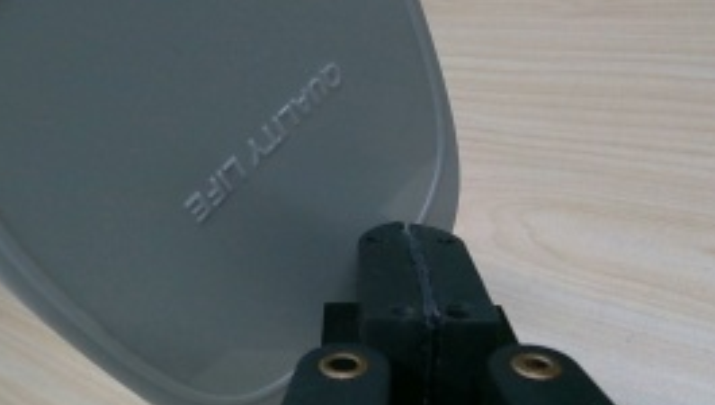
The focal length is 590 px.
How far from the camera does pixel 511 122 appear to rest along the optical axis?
11.50 inches

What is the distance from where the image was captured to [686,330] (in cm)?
19.6

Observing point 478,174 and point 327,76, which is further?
point 478,174

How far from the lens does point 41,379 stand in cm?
25.7

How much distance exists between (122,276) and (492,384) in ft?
0.17

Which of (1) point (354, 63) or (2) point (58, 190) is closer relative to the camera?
(2) point (58, 190)

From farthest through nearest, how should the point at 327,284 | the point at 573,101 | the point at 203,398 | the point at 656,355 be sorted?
the point at 573,101 → the point at 656,355 → the point at 327,284 → the point at 203,398

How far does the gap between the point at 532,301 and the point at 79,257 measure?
0.584ft

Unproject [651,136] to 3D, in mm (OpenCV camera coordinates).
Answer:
(130, -29, 261)

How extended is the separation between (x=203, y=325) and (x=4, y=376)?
0.755ft

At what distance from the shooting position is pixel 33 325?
0.931ft

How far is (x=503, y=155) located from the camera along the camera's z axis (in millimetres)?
278

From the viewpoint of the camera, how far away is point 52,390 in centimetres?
25.2

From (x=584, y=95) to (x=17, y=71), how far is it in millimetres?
271

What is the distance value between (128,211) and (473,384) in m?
0.05

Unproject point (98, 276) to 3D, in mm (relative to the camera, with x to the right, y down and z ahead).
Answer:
(-36, 10, 80)

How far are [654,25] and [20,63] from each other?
0.32 metres

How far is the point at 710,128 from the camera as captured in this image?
25.5 cm

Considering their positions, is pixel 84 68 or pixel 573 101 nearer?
pixel 84 68

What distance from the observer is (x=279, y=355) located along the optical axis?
0.356ft

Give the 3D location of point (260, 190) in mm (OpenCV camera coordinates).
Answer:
(-16, -2, 94)

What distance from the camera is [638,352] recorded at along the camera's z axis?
19.5 cm

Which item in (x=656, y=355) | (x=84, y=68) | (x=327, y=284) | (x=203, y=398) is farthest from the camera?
(x=656, y=355)
